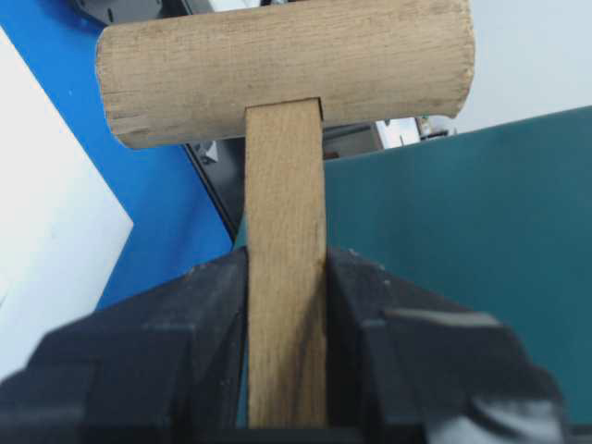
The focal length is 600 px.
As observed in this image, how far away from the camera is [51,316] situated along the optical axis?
1.278ft

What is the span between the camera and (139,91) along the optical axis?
0.470 feet

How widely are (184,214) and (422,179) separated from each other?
0.719 feet

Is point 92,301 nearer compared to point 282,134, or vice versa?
point 282,134

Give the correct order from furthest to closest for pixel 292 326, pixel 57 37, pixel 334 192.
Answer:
pixel 334 192 → pixel 57 37 → pixel 292 326

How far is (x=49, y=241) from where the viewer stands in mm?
400

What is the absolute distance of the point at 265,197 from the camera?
13.5cm

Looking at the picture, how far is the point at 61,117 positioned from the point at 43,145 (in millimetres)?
25

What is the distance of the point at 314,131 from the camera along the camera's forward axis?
0.452 feet

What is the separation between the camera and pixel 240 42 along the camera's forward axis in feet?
0.459

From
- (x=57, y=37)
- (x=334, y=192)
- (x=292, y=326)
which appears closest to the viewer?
(x=292, y=326)

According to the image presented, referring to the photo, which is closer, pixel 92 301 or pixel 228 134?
pixel 228 134

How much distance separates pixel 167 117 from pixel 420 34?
2.46 inches

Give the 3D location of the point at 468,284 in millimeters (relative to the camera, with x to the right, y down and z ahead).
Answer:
(121, 37, 413)

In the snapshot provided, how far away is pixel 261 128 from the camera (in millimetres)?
140

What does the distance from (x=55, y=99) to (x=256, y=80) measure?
315 mm

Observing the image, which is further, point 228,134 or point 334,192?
point 334,192

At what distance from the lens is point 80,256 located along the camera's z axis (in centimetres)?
42.5

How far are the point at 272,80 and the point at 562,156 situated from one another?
388mm

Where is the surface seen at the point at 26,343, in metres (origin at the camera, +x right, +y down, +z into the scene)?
(-0.162, 0.069, 0.366)

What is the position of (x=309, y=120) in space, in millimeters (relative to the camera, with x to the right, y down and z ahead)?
(4, -26, 139)

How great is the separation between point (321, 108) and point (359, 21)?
21 mm

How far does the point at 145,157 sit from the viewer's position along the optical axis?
513 millimetres
